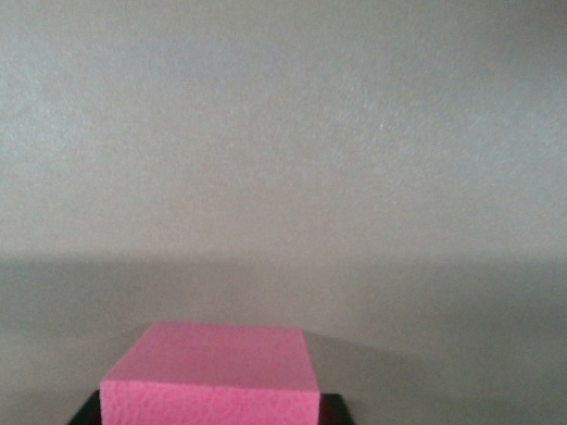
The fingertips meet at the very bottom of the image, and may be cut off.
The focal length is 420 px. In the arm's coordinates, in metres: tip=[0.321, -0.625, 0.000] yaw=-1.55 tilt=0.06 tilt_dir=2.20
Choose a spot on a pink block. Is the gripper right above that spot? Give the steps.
Pink block: pixel (211, 404)
Where the gripper would land: (218, 421)
Gap right in the image ≈ 0.005 m
Gap up in the image ≈ 0.028 m
Image right, in the arm's axes = (cos(yaw), sin(yaw)) = (cos(-1.55), sin(-1.55)) = (0.021, -1.000)
Image up, in the arm's axes = (-sin(yaw), cos(yaw)) = (1.000, 0.021)
Move = gap right * image right + gap up * image up = 0.005 * (0.021, -1.000) + 0.028 * (1.000, 0.021) = (0.028, -0.004) m
New position = tip + move = (0.321, -0.625) + (0.028, -0.004) = (0.349, -0.629) m
Distance to move = sqrt(0.028^2 + (-0.004)^2) = 0.028 m
Lined up (within 0.02 m)? 0.028 >= 0.02, so no
